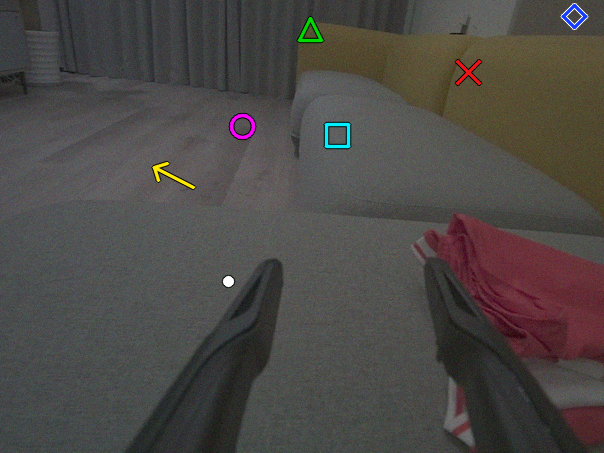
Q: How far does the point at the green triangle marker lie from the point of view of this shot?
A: 2.8 m from the camera.
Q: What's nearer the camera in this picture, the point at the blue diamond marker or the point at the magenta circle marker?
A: Going with the point at the blue diamond marker.
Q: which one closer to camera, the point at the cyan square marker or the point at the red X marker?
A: I'd say the point at the cyan square marker.
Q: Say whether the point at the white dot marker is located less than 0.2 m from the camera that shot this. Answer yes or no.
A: No
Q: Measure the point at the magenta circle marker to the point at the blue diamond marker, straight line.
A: Straight line: 1.8 m.
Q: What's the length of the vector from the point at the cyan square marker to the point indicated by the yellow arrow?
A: My estimate is 0.9 m.
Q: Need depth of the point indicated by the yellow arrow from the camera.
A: Close to 1.5 m.
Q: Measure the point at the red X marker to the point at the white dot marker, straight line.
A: Roughly 1.4 m.
